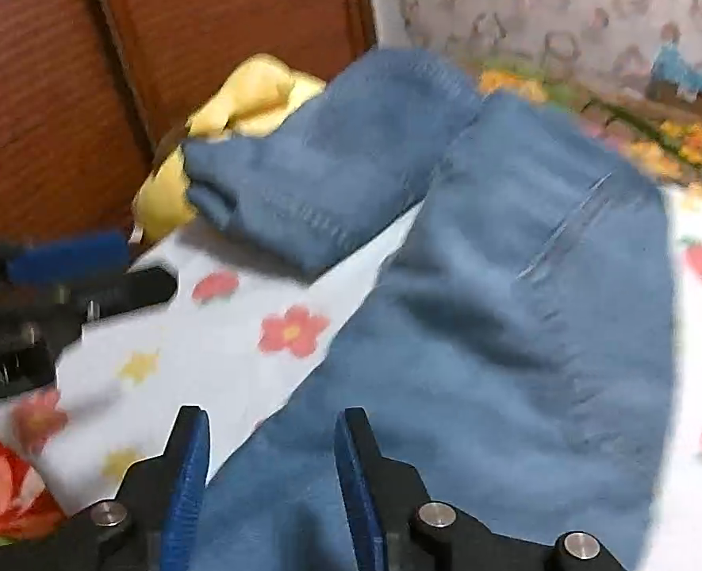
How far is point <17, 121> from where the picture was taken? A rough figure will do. 664 millimeters
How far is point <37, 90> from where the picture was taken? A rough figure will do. 677 millimeters
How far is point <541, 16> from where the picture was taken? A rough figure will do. 1796 millimeters
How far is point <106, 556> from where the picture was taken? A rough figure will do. 61 millimeters
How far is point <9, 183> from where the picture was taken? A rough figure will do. 689 millimeters
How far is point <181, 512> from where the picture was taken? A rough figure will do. 77 millimeters
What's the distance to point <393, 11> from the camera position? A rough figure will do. 2166 millimeters
